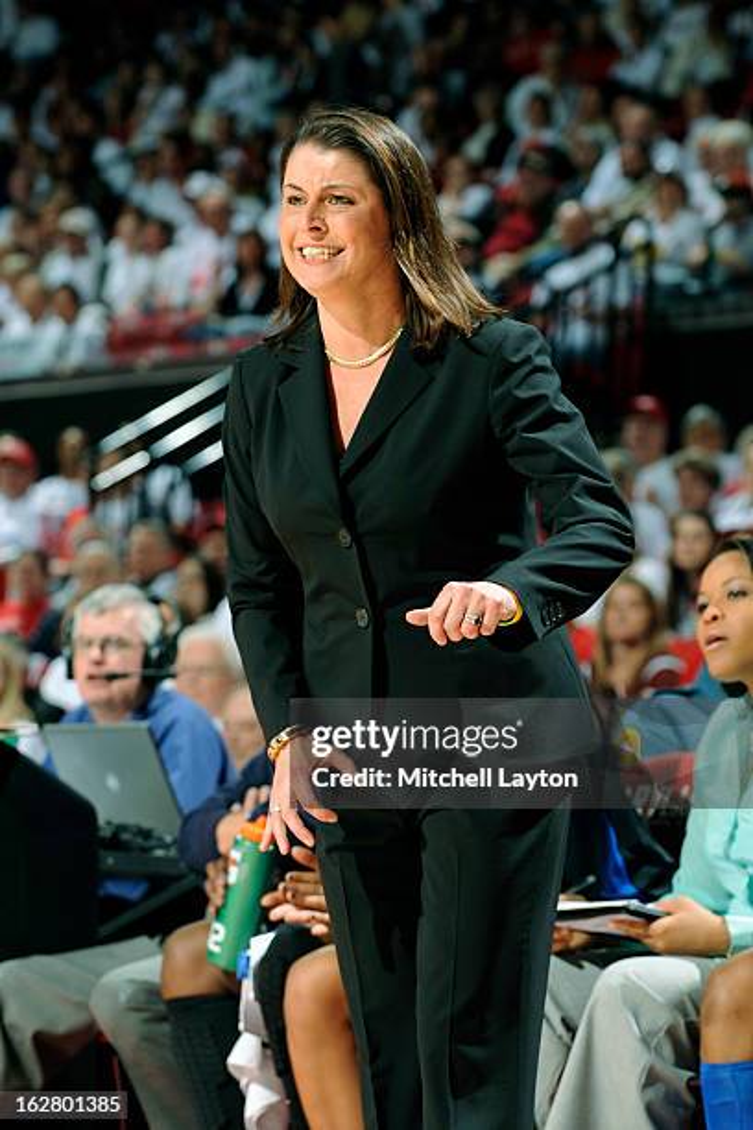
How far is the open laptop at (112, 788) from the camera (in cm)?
767.6
